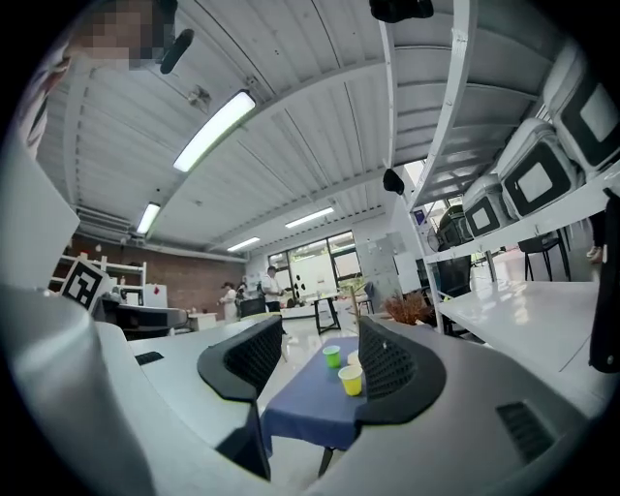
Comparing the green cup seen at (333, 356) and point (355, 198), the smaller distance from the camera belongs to the green cup seen at (333, 356).
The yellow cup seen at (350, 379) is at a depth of 0.33 meters.
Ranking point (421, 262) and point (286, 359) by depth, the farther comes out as point (421, 262).
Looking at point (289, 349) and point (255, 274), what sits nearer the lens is point (289, 349).
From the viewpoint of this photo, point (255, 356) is 0.07 meters away.
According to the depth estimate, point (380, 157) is 2.27 meters from the camera.
